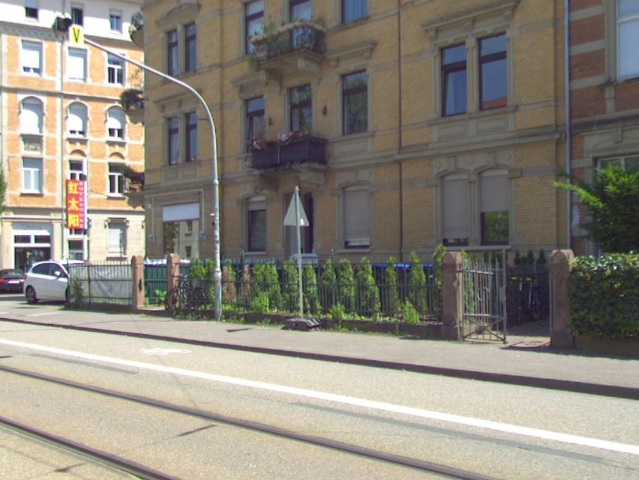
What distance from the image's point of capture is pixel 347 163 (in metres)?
21.1

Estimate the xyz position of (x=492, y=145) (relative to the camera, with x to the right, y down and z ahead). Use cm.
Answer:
(468, -247, 1766)

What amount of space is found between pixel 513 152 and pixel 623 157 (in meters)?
2.65

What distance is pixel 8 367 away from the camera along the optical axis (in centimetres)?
1027

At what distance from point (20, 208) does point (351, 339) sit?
114ft

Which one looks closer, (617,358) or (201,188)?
(617,358)

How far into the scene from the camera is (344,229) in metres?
21.3

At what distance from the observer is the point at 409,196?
1934cm

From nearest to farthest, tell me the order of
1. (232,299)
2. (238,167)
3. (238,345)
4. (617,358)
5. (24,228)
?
(617,358)
(238,345)
(232,299)
(238,167)
(24,228)

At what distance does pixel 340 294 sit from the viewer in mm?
14107

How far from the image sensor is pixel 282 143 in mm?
22944

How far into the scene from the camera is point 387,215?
65.5 ft

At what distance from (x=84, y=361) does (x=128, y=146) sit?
3605 cm

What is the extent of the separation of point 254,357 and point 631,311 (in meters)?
6.14

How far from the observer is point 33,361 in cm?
1091

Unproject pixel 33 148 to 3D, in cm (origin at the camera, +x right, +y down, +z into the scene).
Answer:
(-1882, -584, 4187)

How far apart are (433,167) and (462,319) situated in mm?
7953

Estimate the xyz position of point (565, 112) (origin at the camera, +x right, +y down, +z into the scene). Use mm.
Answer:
(6192, -3117, 16551)

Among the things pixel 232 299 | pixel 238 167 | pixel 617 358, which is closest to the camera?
pixel 617 358

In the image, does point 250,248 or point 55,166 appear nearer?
point 250,248

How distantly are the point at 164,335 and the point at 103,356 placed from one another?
3.43 m

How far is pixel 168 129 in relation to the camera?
90.0 feet
